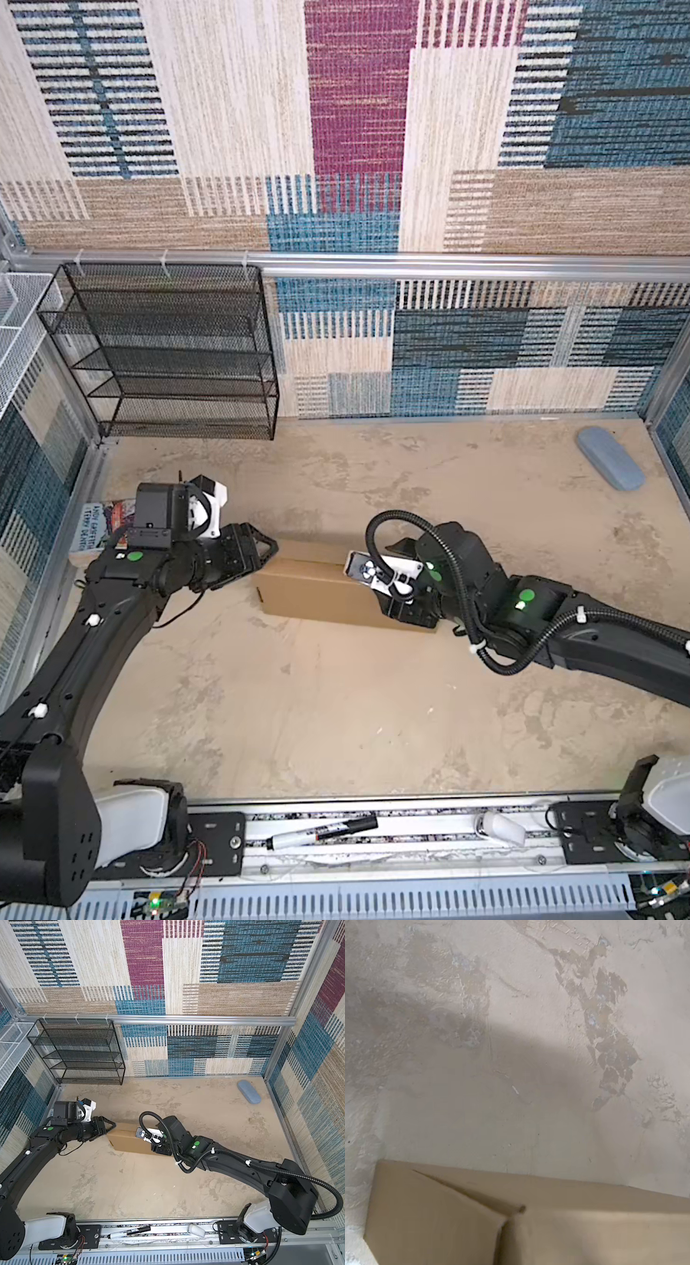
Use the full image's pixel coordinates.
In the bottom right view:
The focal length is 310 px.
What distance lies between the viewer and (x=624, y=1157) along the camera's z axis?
1.235 ft

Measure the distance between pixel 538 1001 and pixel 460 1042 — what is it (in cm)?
10.0

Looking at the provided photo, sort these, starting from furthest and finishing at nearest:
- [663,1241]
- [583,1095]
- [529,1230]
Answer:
[583,1095] > [663,1241] > [529,1230]

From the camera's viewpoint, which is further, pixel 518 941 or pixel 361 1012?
pixel 518 941

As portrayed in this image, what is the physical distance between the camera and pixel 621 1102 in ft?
1.262

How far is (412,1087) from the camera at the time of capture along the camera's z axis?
9.47 inches

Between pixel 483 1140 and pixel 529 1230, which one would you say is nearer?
pixel 529 1230

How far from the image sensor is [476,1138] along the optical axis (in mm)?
265

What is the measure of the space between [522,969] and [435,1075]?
0.137m

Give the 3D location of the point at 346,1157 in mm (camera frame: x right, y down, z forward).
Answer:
(-112, 40, 210)

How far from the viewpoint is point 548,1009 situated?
0.330 m

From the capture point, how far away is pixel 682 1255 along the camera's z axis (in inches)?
4.87

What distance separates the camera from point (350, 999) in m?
0.225

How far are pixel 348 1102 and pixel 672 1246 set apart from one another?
205mm

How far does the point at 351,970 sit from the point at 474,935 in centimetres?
11.0

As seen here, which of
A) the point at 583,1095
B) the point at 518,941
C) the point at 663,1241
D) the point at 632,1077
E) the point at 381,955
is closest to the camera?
the point at 663,1241

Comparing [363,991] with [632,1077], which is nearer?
[363,991]

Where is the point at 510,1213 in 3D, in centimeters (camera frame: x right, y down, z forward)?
(-0.2, 3.3, 8.9)

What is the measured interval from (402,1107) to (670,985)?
0.442m

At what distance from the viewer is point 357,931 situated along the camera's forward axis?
23.3 cm

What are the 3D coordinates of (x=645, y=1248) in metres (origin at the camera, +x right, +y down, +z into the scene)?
(0.048, 0.054, 0.111)

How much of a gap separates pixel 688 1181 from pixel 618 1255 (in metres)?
0.434

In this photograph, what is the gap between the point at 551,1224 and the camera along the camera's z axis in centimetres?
9.0
